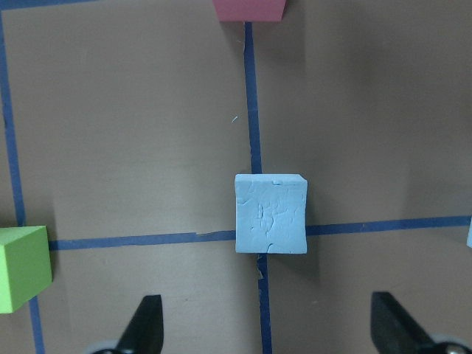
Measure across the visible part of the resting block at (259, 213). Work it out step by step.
True size ≈ 6.1 cm
Edges: (236, 213), (304, 213)
Size in pixels = 304 - 236 = 68 px
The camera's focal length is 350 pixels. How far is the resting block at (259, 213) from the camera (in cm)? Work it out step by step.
Distance from the camera = focal length × true size / size in pixels = 350 × 6.1 / 68 = 31.4 cm
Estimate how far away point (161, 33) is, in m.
0.346
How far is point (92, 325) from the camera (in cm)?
38.9
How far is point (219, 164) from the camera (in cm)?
36.3
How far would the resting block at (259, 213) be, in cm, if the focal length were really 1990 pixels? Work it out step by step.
Distance from the camera = focal length × true size / size in pixels = 1990 × 6.1 / 68 = 178.5 cm
